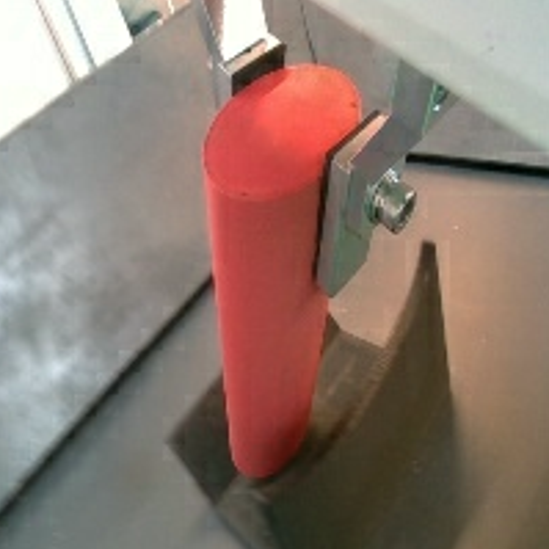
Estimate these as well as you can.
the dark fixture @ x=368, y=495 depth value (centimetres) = 19.4
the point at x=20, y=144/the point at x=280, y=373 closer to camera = point at x=280, y=373
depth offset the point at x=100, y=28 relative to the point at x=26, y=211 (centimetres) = 13.2
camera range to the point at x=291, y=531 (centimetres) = 16.0
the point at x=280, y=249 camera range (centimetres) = 12.1
